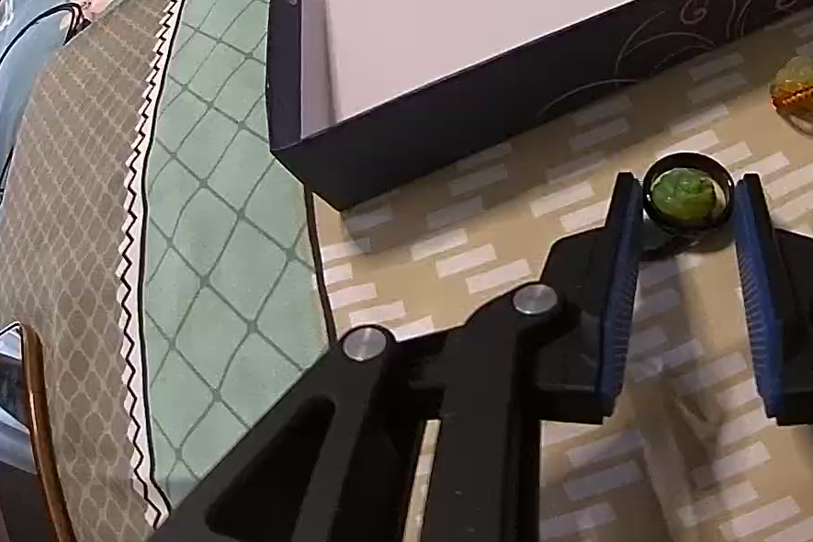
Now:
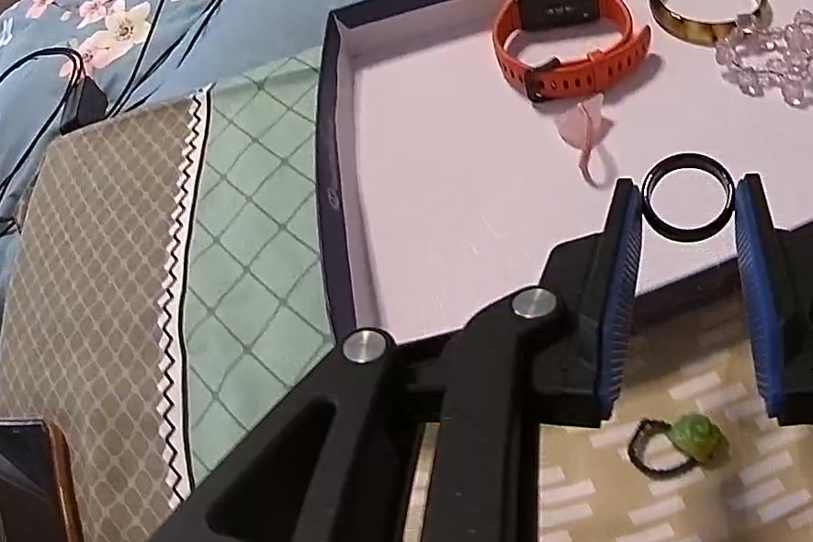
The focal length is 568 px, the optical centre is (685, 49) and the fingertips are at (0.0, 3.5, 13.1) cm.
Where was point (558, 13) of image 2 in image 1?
out of view
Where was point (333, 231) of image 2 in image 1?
[284, 18]
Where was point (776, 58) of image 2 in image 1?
out of view
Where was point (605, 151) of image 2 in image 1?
out of view
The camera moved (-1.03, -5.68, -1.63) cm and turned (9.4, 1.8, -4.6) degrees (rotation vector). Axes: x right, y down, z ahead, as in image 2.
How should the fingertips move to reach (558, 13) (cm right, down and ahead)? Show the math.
Match in image 1: out of view, so can't triangulate
Estimated depth ~ 27.4 cm
Right of the camera = (x - centre x) * depth / focal length = (558 - 685) * 27.4 / 568 = -6.1 cm
Down from the camera = (y - centre y) * depth / focal length = (13 - 49) * 27.4 / 568 = -1.7 cm
From the fingertips = (right, down, depth) - fingertips = (-6.1, -1.7, 27.4) - (0.0, 3.5, 13.1) = (-6.1, -5.2, 14.3) cm
Would closing now pinch that exact spot? no
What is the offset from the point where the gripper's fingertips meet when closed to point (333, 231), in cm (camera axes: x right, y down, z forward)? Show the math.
Match in image 1: (284, 18)
Lens distortion: too large to triangulate
Estimated depth ~ 15.7 cm
Right of the camera ~ -11.9 cm
Down from the camera ~ 6.1 cm
From the fingertips = (right, down, depth) - fingertips = (-11.9, 6.1, 15.7) - (0.0, 3.5, 13.1) = (-11.9, 2.6, 2.6) cm
Would closing now pinch that exact spot? no
